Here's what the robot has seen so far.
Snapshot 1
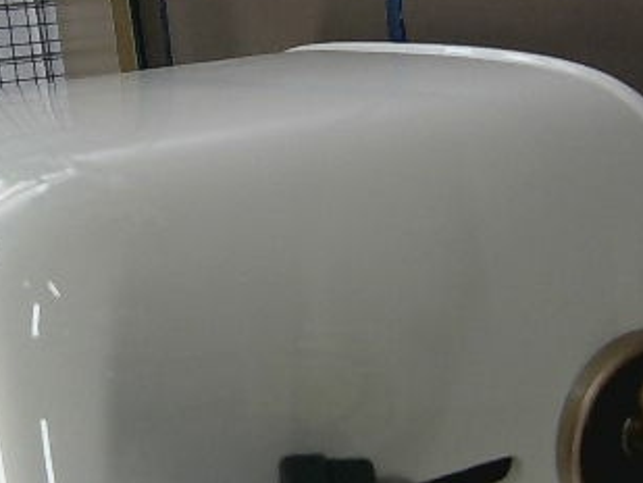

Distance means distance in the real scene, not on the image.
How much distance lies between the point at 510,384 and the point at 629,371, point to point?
2.5 centimetres.

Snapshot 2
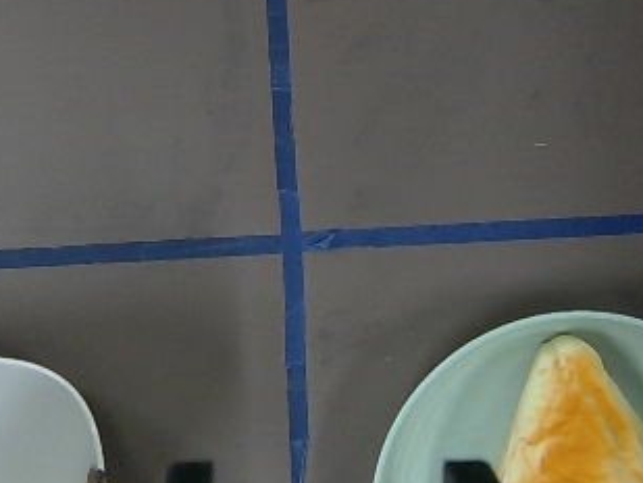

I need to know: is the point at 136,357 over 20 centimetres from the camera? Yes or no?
Yes.

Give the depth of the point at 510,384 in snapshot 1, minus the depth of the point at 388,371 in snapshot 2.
-31.8 centimetres.

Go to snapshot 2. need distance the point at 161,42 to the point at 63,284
13.1 centimetres.

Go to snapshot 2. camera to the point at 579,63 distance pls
47.7 centimetres.

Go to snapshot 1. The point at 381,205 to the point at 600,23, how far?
9.8 centimetres.

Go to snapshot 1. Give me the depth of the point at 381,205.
17.6 centimetres.

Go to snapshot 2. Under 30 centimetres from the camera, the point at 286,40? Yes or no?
No.

